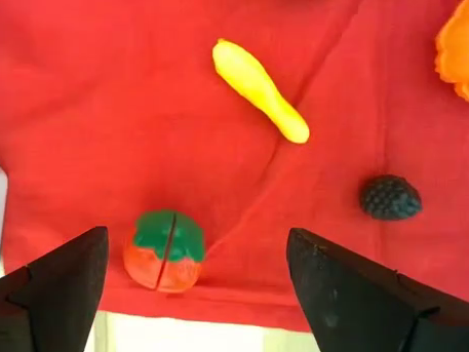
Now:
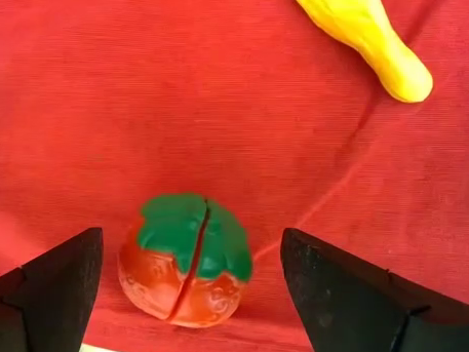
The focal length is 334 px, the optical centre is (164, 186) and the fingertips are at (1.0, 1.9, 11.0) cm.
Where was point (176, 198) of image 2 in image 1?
[155, 214]
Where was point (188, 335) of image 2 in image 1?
[174, 299]
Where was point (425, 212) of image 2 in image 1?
[317, 210]
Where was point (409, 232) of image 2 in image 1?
[309, 223]
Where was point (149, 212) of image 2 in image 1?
[139, 224]
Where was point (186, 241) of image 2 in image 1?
[161, 240]
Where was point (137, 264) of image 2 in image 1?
[133, 256]
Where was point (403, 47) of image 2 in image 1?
[291, 109]
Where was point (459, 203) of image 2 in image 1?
[337, 203]
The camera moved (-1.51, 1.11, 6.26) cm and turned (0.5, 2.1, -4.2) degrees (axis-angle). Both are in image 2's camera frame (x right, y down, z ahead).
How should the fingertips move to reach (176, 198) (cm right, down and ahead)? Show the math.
Same point in image 1: (155, 214)
Lens distortion: small
Without the rotation = (155, 214) rotated by (-0.5, -2.1, 4.2) degrees = (141, 216)
Parallax in x = 141 - 176 = -35 px
Pixels from centre = 141 - 164 = -23 px
Depth = (focal length * move right - pixels from centre * move ahead) / parallax = (334 * (-1.51) - (-23) * 6.26) / (-35) = (-504.34 - (-143.98)) / (-35) = -360.36 / (-35) = 10.3 cm
Right of the camera = (x - centre x) * depth / focal length = (176 - 164) * 10.3 / 334 = 0.4 cm
Down from the camera = (y - centre y) * depth / focal length = (198 - 186) * 10.3 / 334 = 0.4 cm
Offset = (right, down, depth) - fingertips = (0.4, 0.4, 10.3) - (1.0, 1.9, 11.0) = (-0.6, -1.5, -0.7) cm
Between the fingers? maybe
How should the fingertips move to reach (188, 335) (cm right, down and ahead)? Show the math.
Same point in image 1: (174, 299)
Lens distortion: small
Without the rotation = (174, 299) rotated by (-0.5, -2.1, 4.2) degrees = (153, 302)
Parallax in x = 153 - 188 = -35 px
Pixels from centre = 153 - 164 = -11 px
Depth = (focal length * move right - pixels from centre * move ahead) / parallax = (334 * (-1.51) - (-11) * 6.26) / (-35) = (-504.34 - (-68.86)) / (-35) = -435.48 / (-35) = 12.4 cm
Right of the camera = (x - centre x) * depth / focal length = (188 - 164) * 12.4 / 334 = 0.9 cm
Down from the camera = (y - centre y) * depth / focal length = (335 - 186) * 12.4 / 334 = 5.5 cm
Offset = (right, down, depth) - fingertips = (0.9, 5.5, 12.4) - (1.0, 1.9, 11.0) = (-0.1, 3.6, 1.4) cm
Between the fingers? no
